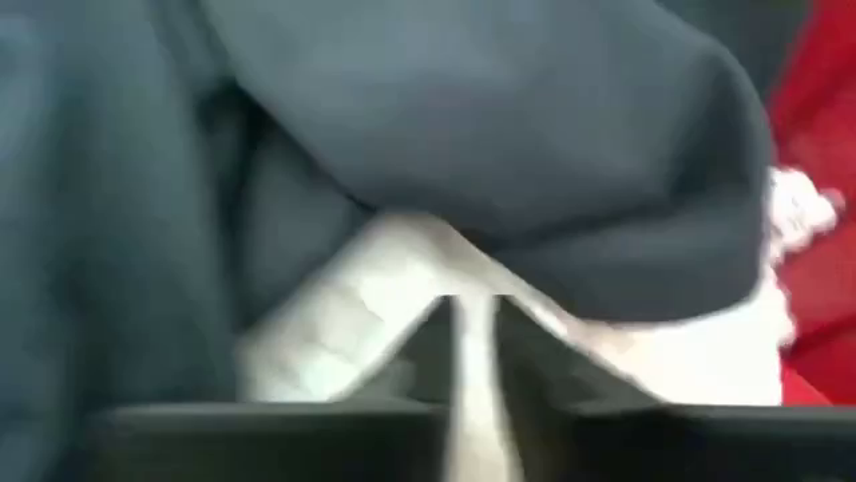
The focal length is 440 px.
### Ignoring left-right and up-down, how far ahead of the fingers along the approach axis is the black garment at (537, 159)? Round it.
0.01 m

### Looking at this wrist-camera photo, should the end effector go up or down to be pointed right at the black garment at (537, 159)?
up

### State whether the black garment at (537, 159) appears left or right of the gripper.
right

